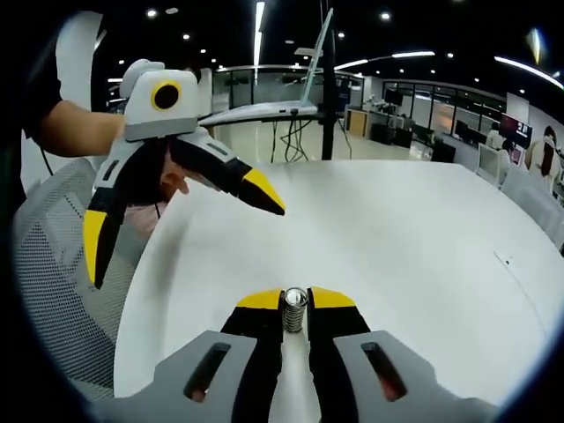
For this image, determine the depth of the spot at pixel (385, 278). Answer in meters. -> Approx. 0.181 meters
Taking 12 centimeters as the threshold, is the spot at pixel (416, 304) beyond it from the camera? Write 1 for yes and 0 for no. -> 1
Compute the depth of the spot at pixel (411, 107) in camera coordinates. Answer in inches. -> Approx. 168.4 inches
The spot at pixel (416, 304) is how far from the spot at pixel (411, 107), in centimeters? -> Approx. 642.5 centimeters
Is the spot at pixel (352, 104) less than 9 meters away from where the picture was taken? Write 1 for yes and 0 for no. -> 1
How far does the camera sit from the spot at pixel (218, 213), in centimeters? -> Approx. 29.3 centimeters
